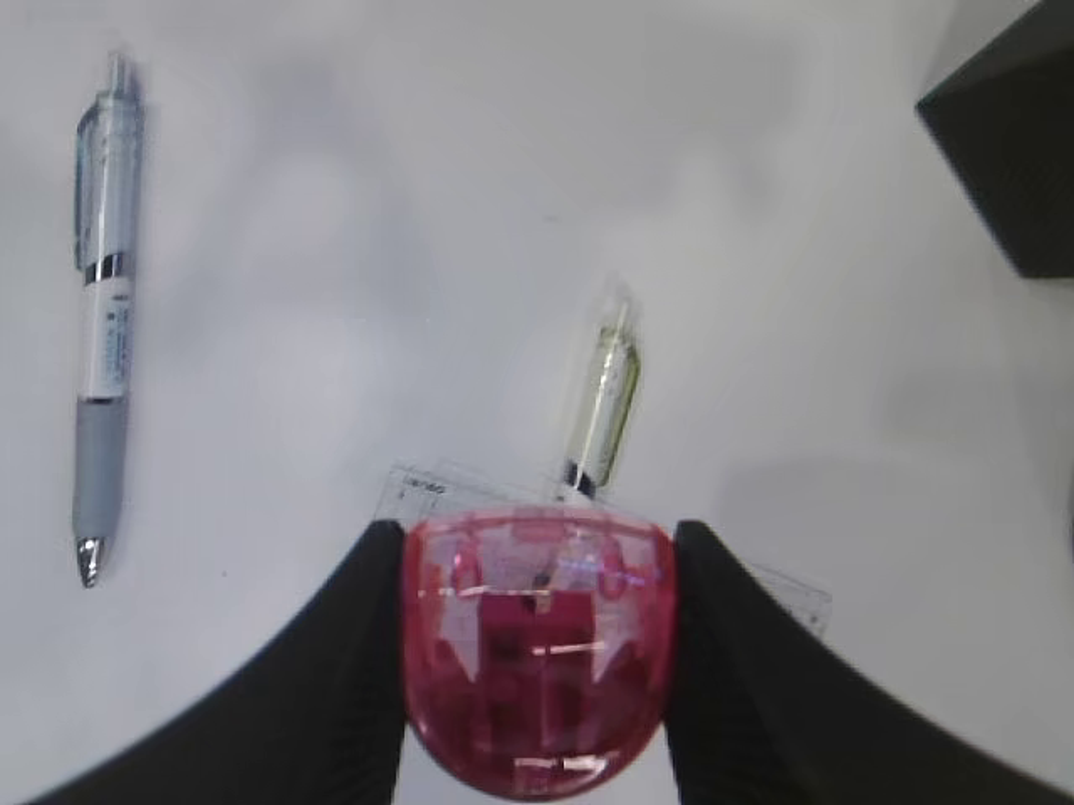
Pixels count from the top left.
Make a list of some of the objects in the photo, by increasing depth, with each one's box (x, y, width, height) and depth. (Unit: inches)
gray pen: [72, 54, 71, 533]; 9.2 in
clear ruler: [376, 465, 456, 172]; 10.3 in

